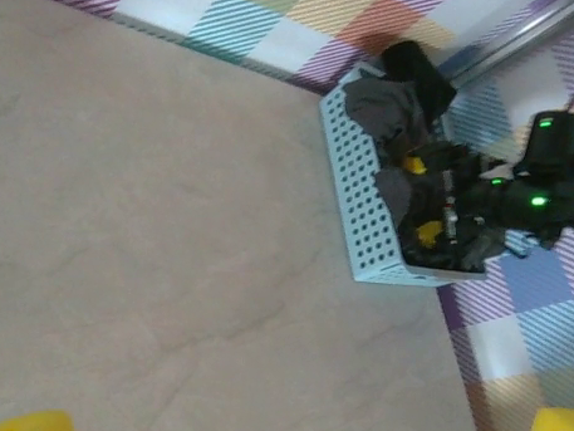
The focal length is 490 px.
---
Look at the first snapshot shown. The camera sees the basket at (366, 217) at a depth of 24.1 inches.
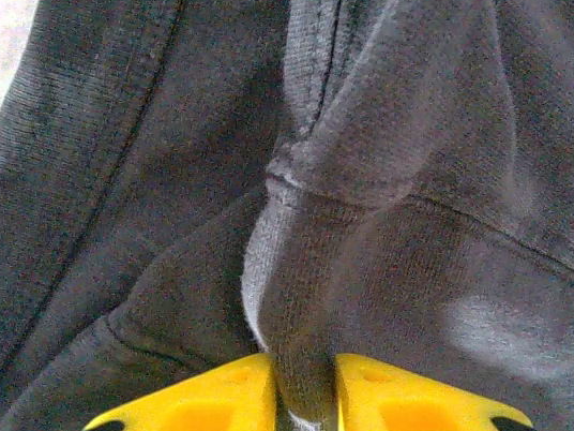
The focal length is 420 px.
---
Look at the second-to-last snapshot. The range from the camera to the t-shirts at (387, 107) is 24.0 inches.
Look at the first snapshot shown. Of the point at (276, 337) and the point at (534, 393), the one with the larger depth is the point at (534, 393).
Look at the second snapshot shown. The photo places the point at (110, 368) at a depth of 3.4 inches.
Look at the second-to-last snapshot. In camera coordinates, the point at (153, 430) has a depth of 15.2 inches.
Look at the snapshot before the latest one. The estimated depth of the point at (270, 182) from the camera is 23.3 inches.
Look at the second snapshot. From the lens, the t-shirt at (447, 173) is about 3.4 inches away.
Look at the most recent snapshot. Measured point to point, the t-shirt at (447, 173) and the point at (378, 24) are 1.3 inches apart.
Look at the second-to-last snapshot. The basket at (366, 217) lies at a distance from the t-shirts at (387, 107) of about 5.3 inches.
